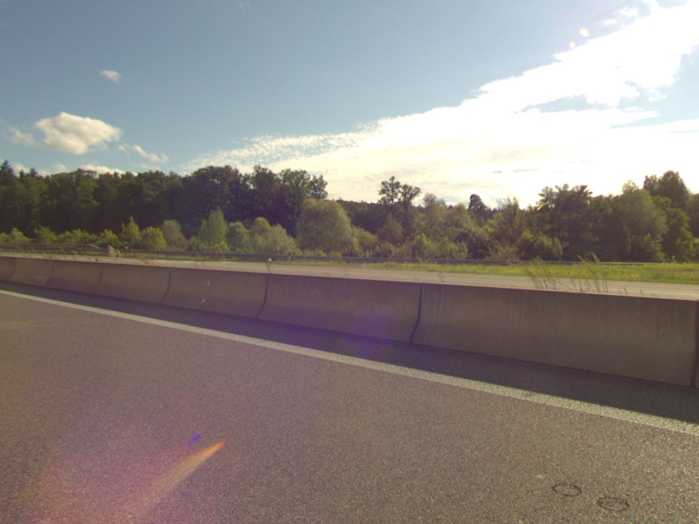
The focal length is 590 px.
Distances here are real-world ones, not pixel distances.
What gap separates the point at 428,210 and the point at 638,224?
2322cm

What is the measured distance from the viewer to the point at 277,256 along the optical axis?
49999 millimetres

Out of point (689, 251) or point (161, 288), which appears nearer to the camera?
point (161, 288)

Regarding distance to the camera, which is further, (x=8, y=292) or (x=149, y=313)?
(x=8, y=292)

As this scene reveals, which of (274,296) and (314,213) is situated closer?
(274,296)

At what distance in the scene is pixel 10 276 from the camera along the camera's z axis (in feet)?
68.0

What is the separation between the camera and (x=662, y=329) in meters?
5.74

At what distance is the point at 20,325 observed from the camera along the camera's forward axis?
11.0m

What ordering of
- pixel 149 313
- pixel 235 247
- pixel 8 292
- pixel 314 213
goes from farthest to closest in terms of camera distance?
pixel 235 247 > pixel 314 213 > pixel 8 292 > pixel 149 313

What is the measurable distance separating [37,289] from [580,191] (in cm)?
5559

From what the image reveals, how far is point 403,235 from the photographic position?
70.1 m

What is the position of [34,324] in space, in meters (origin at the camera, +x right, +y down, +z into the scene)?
(-5.67, 1.08, 11.12)

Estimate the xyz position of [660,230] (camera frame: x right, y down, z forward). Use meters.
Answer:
(33.12, -3.27, 60.14)

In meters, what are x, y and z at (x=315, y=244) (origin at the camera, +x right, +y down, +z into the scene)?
(-3.87, -2.03, 68.36)

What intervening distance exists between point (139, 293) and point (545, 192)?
182ft

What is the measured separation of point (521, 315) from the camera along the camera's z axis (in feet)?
22.6

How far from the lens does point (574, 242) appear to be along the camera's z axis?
56.8 metres

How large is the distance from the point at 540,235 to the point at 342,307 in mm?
57025

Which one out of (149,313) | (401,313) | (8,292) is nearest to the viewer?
(401,313)

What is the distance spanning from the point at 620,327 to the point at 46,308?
12.3 metres

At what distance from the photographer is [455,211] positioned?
73.3 metres

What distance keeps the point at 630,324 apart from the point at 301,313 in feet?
17.3

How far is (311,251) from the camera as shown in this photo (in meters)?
66.8
